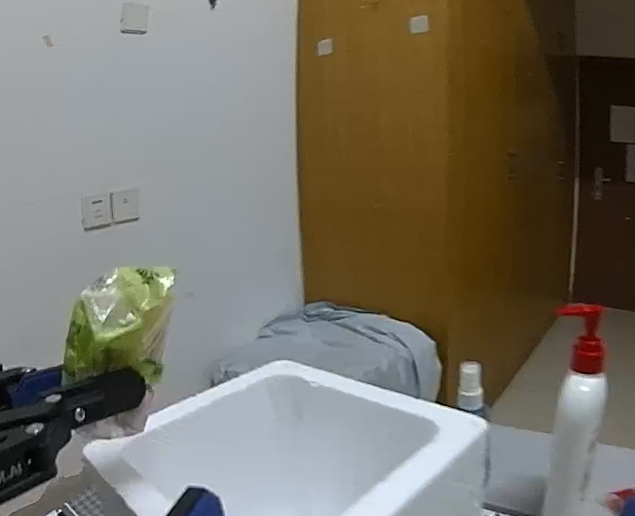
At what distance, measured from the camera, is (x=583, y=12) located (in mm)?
3090

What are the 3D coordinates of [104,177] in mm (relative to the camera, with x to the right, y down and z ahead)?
(-567, -231, 1171)

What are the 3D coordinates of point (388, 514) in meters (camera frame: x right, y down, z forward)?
(0.027, 0.106, 0.178)

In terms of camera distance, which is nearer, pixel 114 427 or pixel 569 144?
pixel 114 427

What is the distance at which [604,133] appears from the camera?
316.8 cm

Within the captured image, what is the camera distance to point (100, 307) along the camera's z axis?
19.0 cm

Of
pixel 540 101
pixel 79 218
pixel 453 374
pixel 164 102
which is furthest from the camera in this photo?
pixel 540 101

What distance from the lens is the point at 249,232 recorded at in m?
1.599

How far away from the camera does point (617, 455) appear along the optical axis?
414mm

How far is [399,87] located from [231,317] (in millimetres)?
916

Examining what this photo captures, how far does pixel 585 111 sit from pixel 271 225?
290.6 centimetres

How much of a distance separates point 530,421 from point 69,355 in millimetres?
2047

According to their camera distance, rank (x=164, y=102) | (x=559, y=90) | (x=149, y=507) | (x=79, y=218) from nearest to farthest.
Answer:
(x=149, y=507)
(x=79, y=218)
(x=164, y=102)
(x=559, y=90)

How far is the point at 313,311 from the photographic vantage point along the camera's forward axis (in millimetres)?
1756

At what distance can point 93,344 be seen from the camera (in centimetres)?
18.6

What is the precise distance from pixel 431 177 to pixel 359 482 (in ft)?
4.136

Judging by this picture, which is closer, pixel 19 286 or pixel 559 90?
pixel 19 286

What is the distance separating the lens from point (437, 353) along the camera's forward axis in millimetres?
1553

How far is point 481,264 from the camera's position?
1.732 metres

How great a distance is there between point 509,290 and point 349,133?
1.068m

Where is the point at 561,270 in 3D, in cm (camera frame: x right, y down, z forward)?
(171.3, 4.3, 308.8)

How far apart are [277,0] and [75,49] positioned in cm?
79.3

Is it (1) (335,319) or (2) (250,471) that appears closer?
(2) (250,471)
